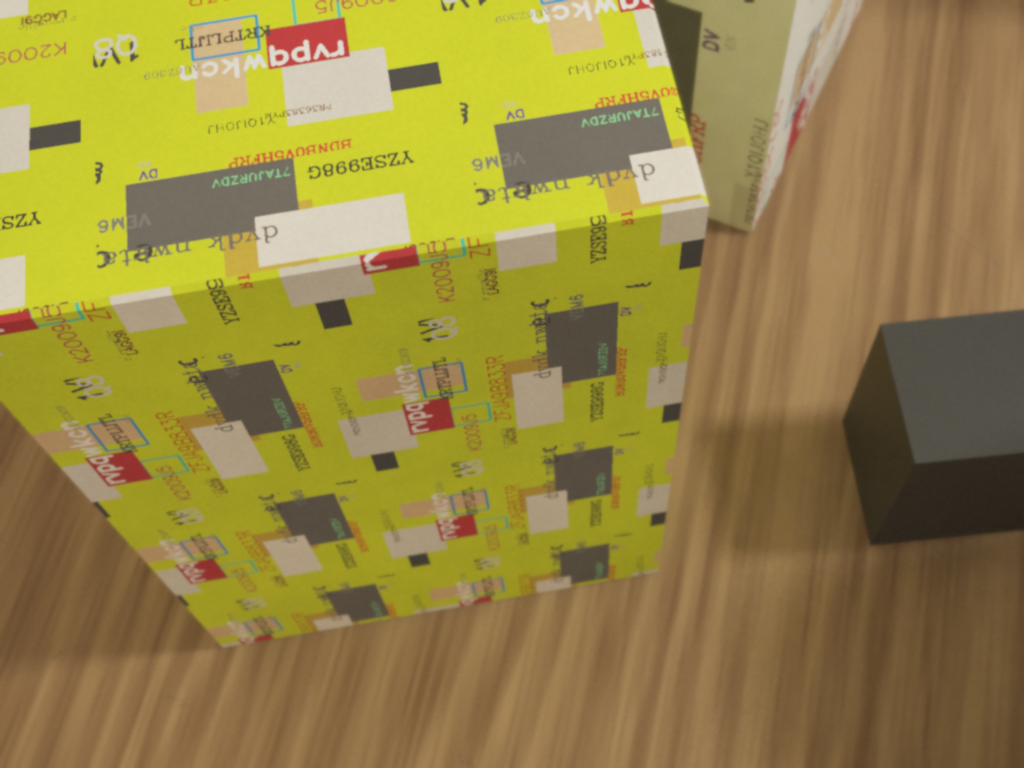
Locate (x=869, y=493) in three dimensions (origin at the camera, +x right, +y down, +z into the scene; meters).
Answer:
(0.081, 0.025, 0.299)

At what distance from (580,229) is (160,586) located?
17.7 cm

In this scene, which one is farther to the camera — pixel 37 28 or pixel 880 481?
pixel 880 481

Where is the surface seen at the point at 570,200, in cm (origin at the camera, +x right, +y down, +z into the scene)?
(0.8, -2.4, 17.2)

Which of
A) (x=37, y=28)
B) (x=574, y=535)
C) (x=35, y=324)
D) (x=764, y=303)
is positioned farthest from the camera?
(x=764, y=303)

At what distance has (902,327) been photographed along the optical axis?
275 millimetres

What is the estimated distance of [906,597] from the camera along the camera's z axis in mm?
297

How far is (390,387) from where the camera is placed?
0.663 feet

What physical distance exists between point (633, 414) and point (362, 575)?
0.078 metres

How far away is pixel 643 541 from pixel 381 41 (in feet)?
0.441

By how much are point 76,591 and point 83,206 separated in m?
0.157

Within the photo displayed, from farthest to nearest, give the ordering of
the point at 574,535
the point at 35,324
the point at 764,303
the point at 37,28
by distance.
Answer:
the point at 764,303
the point at 574,535
the point at 37,28
the point at 35,324

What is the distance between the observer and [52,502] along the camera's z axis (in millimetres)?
319

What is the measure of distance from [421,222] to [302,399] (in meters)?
0.042

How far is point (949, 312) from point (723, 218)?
61mm

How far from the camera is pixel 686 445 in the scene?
0.317 metres

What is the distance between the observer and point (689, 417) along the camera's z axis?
0.320 metres

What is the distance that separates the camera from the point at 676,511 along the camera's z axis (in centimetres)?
30.9

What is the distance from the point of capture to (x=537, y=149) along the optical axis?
176mm

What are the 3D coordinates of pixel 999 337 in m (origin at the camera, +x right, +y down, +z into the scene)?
(0.101, -0.010, 0.272)

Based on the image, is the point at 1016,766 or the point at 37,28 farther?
the point at 1016,766

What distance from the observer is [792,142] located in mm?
349
